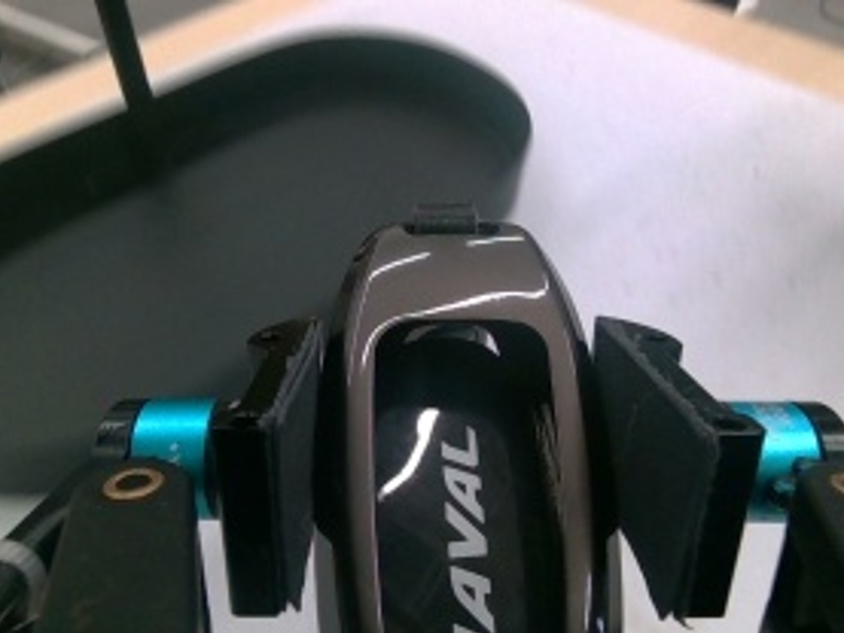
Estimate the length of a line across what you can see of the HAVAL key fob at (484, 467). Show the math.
Physical size ≈ 4.1 cm
Endpoints: (318, 467), (601, 467)
Apparent size = 601 − 318 = 283 px
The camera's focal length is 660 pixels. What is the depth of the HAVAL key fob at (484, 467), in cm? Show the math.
Distance from the camera = focal length × physical size / apparent size = 660 × 4.1 / 283 = 9.6 cm
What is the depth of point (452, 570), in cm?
8.9
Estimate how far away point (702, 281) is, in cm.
28.6
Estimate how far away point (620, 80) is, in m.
0.39
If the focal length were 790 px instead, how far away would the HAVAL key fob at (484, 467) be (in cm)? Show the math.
Distance from the camera = focal length × physical size / apparent size = 790 × 4.1 / 283 = 11.4 cm
